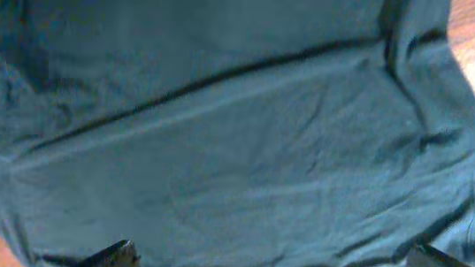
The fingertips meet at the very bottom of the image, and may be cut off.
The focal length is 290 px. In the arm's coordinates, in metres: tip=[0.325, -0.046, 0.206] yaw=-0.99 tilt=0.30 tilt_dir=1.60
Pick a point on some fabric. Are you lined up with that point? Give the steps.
Fabric: at (244, 130)
Spot straight below the gripper: (327, 130)
Offset right in the image ≈ -0.091 m
Offset up in the image ≈ -0.005 m
Image right, in the arm's axes = (cos(yaw), sin(yaw)) = (cos(-0.99), sin(-0.99)) = (0.549, -0.836)
Image up, in the arm's axes = (-sin(yaw), cos(yaw)) = (0.836, 0.549)
Move = offset right × image right + offset up × image up = -0.091 × (0.549, -0.836) + (-0.005) × (0.836, 0.549) = (-0.054, 0.073) m
Goal = tip + move = (0.325, -0.046) + (-0.054, 0.073) = (0.271, 0.027) m
Length of the move = √((-0.054)² + 0.073²) = 0.091 m
Lined up (within 0.02 m)? 0.091 ≥ 0.02, so no
